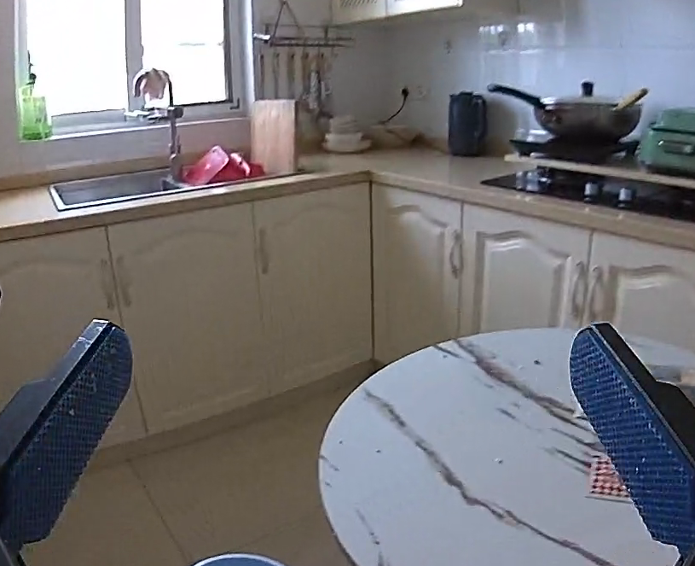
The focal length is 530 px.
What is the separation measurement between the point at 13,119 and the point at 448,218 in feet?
4.914

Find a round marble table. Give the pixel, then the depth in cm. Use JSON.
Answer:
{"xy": [464, 462], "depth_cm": 55.0}

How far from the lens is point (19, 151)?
1548 millimetres

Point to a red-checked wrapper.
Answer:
(606, 479)

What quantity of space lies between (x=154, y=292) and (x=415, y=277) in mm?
813

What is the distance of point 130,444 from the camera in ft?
4.968

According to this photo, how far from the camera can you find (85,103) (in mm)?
1755

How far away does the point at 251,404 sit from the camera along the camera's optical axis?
175.9cm

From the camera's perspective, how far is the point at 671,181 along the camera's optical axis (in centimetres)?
103.0

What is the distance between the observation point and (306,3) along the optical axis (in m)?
2.042

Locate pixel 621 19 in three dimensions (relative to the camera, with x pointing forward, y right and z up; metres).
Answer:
(1.417, 0.922, 0.827)

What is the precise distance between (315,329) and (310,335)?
0.028 m

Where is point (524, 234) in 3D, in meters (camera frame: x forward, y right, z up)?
(1.306, 0.454, 0.114)

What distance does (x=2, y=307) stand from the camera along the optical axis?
1163mm

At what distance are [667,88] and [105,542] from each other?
211.0 centimetres

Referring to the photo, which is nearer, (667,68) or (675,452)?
(675,452)

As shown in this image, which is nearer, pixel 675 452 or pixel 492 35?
pixel 675 452

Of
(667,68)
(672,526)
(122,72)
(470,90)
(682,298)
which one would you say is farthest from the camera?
(470,90)

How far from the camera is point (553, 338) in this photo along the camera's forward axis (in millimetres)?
790
